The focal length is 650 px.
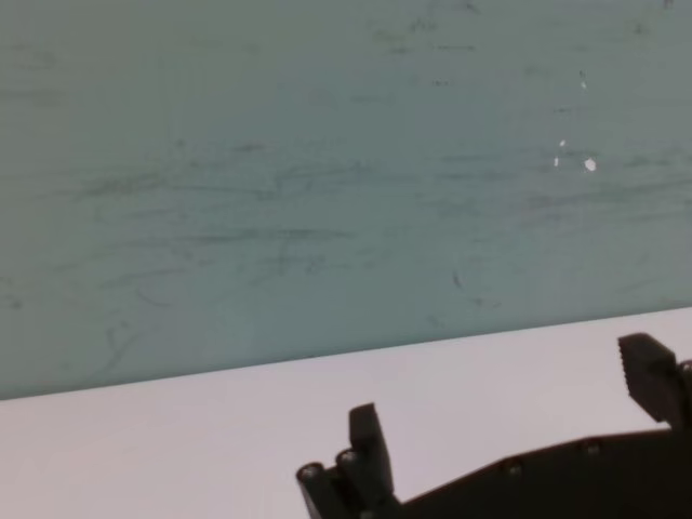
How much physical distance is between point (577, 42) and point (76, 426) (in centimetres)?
42.9

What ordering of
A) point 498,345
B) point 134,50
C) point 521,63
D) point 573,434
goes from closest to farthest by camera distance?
point 573,434 → point 134,50 → point 521,63 → point 498,345

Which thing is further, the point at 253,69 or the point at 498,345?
the point at 498,345

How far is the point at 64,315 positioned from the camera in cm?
46.7

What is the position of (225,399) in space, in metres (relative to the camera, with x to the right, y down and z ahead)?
(-0.088, 0.087, 0.444)

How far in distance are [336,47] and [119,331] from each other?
9.98 inches

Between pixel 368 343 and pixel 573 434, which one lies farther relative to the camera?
pixel 368 343

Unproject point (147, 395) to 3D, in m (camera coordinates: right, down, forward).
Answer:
(-0.146, 0.087, 0.462)

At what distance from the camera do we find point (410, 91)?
1.489 ft

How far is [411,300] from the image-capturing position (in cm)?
49.7

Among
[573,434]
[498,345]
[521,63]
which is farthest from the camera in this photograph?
[498,345]

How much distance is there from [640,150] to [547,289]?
0.401ft

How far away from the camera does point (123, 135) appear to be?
438 mm

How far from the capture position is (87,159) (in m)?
0.44

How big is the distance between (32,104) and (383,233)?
249mm

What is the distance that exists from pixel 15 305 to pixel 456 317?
32.1cm

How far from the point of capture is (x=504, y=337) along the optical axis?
1.639 ft

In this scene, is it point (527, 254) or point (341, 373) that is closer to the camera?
point (341, 373)

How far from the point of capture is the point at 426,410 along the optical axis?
15.92 inches

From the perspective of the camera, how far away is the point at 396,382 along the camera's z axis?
1.463 ft

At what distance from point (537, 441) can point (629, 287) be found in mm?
211

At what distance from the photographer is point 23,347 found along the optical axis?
1.541 ft

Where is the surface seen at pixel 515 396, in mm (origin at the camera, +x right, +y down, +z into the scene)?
(102, 79, 413)
